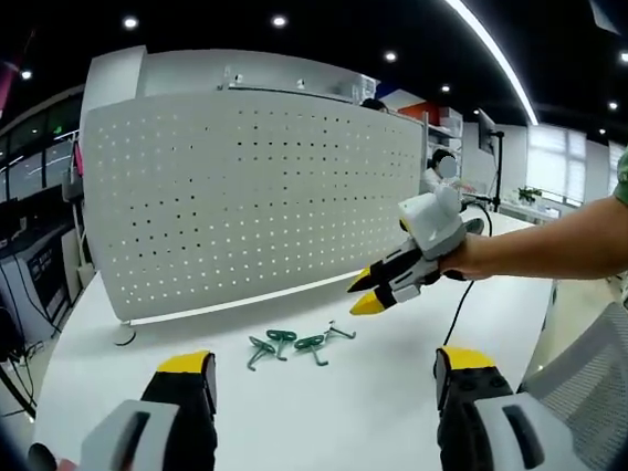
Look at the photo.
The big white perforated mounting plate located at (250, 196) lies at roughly 36.5 centimeters from the camera.
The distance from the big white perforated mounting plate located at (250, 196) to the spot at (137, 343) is 31.4 centimeters.
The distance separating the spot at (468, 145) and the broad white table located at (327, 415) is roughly 602.2 centimeters.
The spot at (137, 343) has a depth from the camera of 26.8 centimeters.
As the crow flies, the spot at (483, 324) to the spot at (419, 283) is 20.0 centimeters.
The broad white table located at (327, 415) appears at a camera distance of 19.9 centimeters.
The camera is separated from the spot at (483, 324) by 31.7 centimeters.
